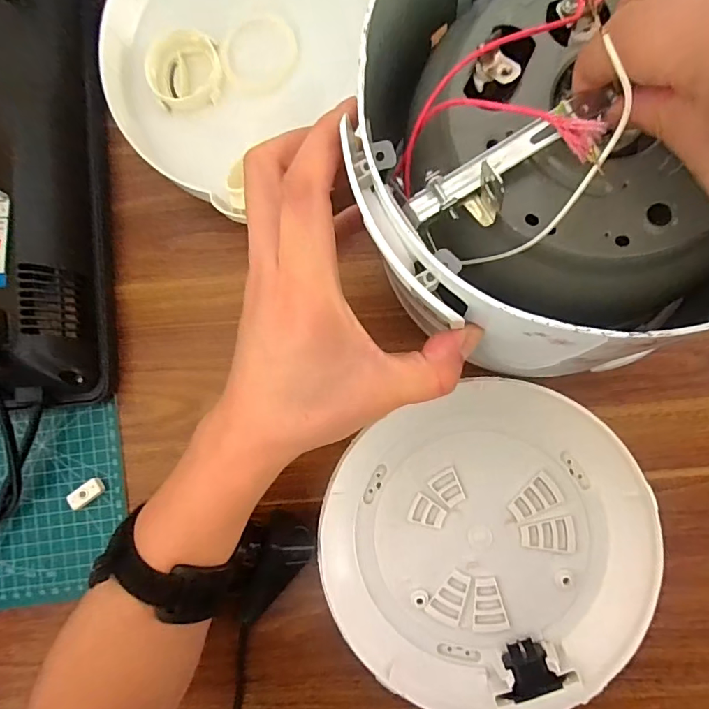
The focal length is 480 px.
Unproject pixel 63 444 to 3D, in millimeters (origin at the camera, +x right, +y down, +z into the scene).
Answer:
(-214, 68, 363)

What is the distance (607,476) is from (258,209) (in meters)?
0.261

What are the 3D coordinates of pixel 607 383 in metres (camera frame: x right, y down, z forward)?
(0.173, 0.020, 0.322)

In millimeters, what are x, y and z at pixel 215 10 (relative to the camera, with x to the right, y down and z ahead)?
(-95, -234, 359)

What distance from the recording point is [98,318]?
36.2 cm

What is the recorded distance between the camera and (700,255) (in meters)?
0.200

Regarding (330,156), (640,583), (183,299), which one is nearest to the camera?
(330,156)

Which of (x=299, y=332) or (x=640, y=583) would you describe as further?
(x=640, y=583)

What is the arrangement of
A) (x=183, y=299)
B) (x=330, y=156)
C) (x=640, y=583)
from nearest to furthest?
1. (x=330, y=156)
2. (x=640, y=583)
3. (x=183, y=299)

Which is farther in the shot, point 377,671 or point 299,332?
point 377,671

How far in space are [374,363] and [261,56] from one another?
0.255 metres

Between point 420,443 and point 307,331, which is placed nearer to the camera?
point 307,331

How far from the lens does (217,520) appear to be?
244mm

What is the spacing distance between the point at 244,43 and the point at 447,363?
283 mm

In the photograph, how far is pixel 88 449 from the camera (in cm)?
36.1

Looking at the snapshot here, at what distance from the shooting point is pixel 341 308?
20.7cm

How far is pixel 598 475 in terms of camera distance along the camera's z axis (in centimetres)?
30.3

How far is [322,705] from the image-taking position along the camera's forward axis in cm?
31.6

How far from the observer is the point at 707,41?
0.439 ft

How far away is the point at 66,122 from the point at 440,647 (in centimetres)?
46.0

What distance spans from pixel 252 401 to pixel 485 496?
0.173 metres

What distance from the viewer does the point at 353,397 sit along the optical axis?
0.220 m

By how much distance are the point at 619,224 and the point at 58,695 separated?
0.359 metres
